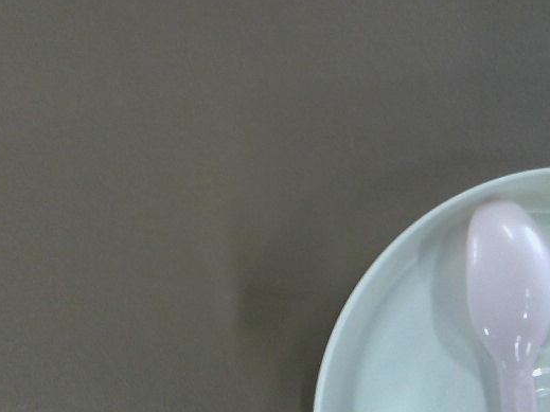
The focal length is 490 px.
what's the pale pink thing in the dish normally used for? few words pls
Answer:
scooping or eating food
Depth to the plate at [406, 363], please. Answer in a sentence.
Answer:
Seen from the camera, the plate at [406, 363] lies at a depth of 17.0 cm.
Can you tell how far the spot at [497, 173] is from the camera? Answer in a sentence.
Answer:
The spot at [497, 173] lies at roughly 17.7 cm from the camera.
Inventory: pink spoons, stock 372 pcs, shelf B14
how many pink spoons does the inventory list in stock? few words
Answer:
372 pcs
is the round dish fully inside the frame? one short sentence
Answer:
No, it's cut off at the right and bottom edges.
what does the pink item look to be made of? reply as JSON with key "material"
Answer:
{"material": "plastic"}
how far away is the spot at [480, 200] from the camera in this shot
Answer in a sentence.
Answer:
From the viewpoint of this photo, the spot at [480, 200] is 16.8 cm away.
So how far away from us is the spot at [480, 182] in this picture? Answer in a sentence.
Answer:
As far as I can tell, the spot at [480, 182] is 17.8 cm from the camera.
